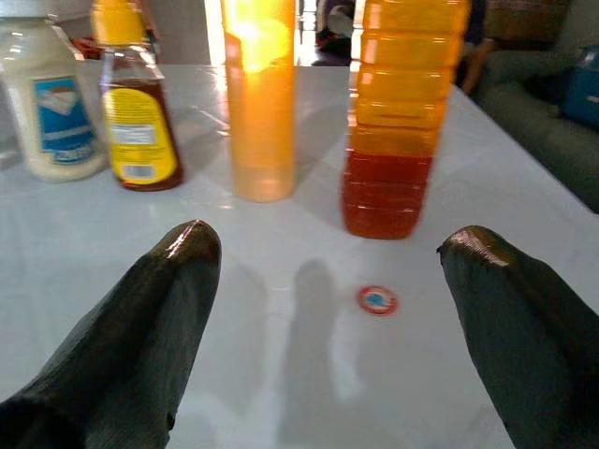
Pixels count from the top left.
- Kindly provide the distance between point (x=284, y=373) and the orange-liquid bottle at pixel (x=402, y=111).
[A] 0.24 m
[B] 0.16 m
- [B]
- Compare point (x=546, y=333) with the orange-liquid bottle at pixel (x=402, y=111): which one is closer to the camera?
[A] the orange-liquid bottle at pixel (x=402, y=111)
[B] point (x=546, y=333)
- [B]
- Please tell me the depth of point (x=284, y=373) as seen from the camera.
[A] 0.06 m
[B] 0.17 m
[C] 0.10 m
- [B]
